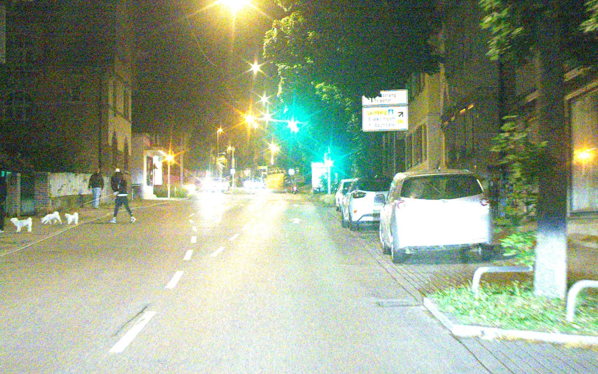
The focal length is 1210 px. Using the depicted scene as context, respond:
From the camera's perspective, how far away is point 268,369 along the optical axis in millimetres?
9536

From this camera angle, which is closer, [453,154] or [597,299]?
[597,299]

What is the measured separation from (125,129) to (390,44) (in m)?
29.1

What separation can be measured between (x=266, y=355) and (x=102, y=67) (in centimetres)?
5375

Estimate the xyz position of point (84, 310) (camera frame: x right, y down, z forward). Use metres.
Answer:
(-2.40, 1.37, 13.53)

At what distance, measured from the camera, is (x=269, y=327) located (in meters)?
12.3

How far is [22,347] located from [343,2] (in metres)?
28.3

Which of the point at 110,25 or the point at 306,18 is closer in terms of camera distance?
the point at 306,18

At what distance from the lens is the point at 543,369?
31.2 feet

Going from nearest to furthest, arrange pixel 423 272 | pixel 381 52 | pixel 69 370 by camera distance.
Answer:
pixel 69 370, pixel 423 272, pixel 381 52

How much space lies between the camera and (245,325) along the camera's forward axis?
12252 millimetres

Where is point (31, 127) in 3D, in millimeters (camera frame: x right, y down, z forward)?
(-11552, -2540, 52016)

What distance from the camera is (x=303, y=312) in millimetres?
13384

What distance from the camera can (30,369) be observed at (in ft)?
31.3

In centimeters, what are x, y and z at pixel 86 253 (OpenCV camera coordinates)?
(-417, 130, 2361)

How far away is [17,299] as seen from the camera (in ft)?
47.8

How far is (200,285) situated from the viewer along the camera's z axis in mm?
16810

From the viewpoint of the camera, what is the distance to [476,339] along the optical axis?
11169 millimetres

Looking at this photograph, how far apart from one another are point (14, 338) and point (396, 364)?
3696 millimetres

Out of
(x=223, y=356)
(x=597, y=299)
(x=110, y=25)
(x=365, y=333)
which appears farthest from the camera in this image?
(x=110, y=25)

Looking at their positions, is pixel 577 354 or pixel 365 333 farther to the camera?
pixel 365 333

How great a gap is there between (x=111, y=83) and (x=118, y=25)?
309 centimetres

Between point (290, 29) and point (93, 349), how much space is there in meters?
29.3
